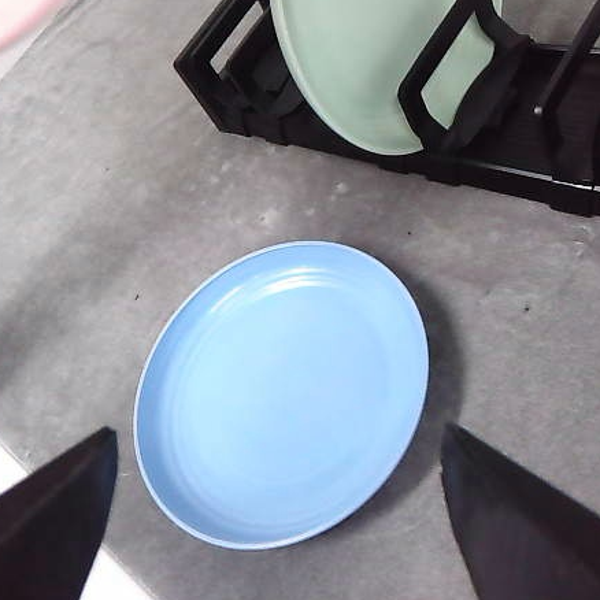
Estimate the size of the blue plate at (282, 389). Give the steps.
Real size ≈ 19.5 cm
Opposite edges: (193, 536), (369, 255)
Apparent size = √((369 - 193)² + (536 - 255)²) = 332 px
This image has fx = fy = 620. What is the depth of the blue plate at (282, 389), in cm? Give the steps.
Depth = focal length · real size / apparent size = 620 · 19.5 / 332 = 36.4 cm
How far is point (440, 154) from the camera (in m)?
0.41
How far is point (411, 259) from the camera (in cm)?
40.8
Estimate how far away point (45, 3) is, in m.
0.25
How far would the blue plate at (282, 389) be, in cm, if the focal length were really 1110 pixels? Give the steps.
Depth = focal length · real size / apparent size = 1110 · 19.5 / 332 = 65.2 cm
